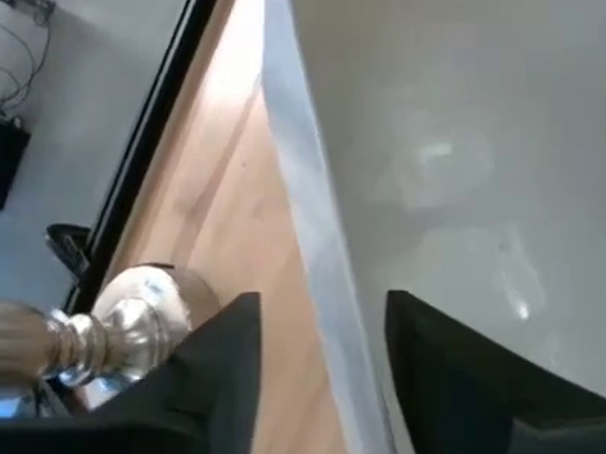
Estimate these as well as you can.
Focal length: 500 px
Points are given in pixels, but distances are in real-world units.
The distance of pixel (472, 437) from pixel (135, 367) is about 27.9 cm.
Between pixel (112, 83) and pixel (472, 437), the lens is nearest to pixel (472, 437).
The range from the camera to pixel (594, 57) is 20.3 cm.
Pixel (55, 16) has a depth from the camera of 272.2 cm.
